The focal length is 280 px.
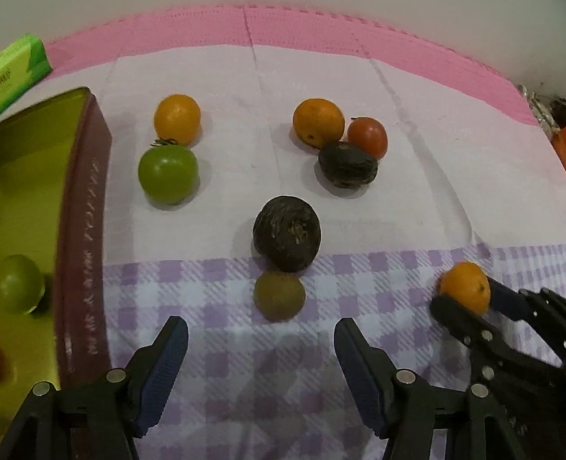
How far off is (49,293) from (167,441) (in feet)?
0.374

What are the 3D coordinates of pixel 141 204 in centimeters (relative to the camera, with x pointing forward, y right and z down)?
(15.8, -8.9, -1.7)

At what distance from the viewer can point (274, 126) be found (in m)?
0.204

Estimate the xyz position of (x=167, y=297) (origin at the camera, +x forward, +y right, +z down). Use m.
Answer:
(0.137, -0.062, 0.036)

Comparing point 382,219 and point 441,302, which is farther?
point 382,219

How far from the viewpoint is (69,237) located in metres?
0.102

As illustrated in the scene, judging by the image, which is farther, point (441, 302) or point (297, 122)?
point (297, 122)

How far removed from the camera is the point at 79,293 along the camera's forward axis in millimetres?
102

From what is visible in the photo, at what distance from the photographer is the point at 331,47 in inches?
10.99

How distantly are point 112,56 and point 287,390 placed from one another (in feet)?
1.201

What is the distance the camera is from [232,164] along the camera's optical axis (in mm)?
181

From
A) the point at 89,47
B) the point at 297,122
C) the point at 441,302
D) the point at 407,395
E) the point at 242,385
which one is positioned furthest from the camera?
the point at 89,47

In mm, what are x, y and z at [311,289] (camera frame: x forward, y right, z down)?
(154, 17, 34)

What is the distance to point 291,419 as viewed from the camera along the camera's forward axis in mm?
121

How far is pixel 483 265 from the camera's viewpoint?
0.174 meters

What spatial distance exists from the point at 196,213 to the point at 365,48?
0.313 m

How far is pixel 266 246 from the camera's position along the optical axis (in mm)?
134

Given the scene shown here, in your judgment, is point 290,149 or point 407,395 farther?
point 290,149

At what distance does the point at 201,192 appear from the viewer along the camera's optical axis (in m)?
0.168

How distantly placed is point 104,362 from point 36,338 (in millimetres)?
58

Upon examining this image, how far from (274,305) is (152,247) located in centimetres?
7.9

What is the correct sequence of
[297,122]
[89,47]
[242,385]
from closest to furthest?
1. [242,385]
2. [297,122]
3. [89,47]

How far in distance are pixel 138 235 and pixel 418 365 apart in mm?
192
